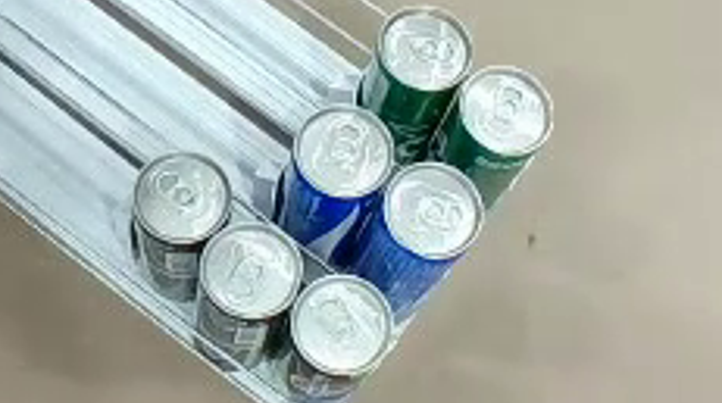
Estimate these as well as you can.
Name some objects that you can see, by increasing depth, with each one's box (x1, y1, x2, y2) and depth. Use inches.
blue soda can: [350, 162, 484, 316]; 22.0 in
silver soda can: [197, 222, 303, 369]; 22.1 in
blue soda can: [278, 106, 394, 259]; 22.3 in
silver soda can: [131, 153, 231, 303]; 22.6 in

